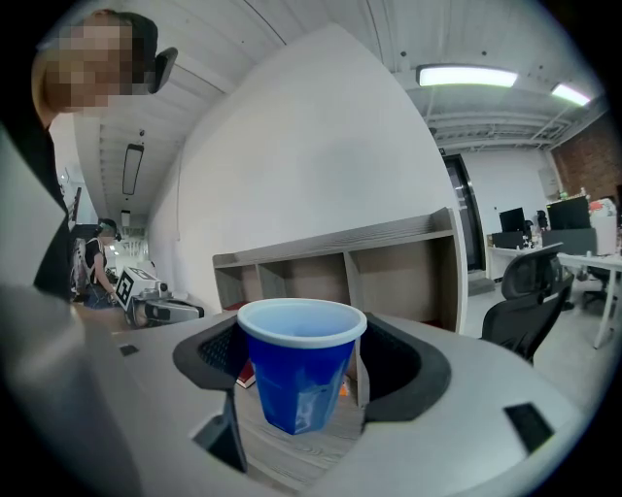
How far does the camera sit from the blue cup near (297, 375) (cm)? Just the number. 5.5
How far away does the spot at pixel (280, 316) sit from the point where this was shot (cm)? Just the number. 9.1
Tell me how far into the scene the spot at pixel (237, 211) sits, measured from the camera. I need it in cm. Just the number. 72.9
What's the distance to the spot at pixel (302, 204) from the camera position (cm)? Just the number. 55.0
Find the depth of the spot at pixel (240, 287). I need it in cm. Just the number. 72.3
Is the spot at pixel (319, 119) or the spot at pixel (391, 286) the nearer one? spot at pixel (391, 286)
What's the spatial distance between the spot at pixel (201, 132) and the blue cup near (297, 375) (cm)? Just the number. 186.5
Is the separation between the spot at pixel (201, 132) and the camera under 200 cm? Yep.
